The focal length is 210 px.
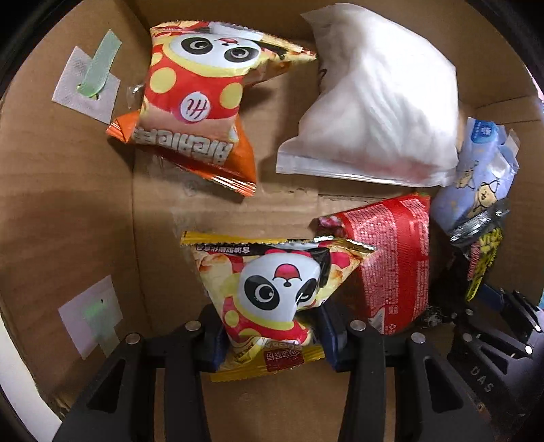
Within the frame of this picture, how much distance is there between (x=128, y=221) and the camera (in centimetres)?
10.8

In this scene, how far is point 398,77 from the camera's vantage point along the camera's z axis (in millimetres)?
62

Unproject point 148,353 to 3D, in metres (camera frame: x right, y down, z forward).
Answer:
(-0.050, 0.049, 0.061)

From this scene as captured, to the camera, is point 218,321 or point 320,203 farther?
point 320,203

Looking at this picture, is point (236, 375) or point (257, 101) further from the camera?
point (257, 101)

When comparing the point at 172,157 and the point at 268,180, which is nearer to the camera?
the point at 172,157

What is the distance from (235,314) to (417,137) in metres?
0.113

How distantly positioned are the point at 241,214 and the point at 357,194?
7.5 centimetres

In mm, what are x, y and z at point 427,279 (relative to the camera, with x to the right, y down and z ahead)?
(101, 32, 107)

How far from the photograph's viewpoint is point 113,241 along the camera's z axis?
93mm

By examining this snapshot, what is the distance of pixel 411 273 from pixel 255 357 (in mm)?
102

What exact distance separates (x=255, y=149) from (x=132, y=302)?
12.5 centimetres

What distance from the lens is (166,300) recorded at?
0.123 m

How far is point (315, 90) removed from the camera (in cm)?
11.3

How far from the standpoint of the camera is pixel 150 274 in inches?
4.69

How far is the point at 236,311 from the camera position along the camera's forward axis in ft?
0.242

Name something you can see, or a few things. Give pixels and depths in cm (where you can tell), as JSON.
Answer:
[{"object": "blue wipes pack", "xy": [476, 177]}, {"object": "yellow panda snack bag", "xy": [272, 286], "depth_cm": 7.2}, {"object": "red packet", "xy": [391, 258], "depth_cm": 10.8}, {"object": "white soft pouch", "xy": [377, 112], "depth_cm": 7.2}, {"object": "cardboard box", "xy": [67, 211]}, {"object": "orange panda snack bag", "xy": [200, 112], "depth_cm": 6.4}]

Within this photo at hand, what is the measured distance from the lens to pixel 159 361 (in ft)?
0.202
